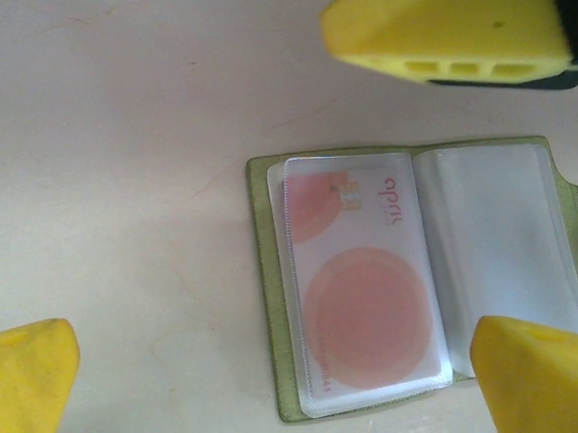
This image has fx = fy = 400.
Looking down the gripper's axis, the fingertips are behind the holder at 268,292 by 55 millimeters.
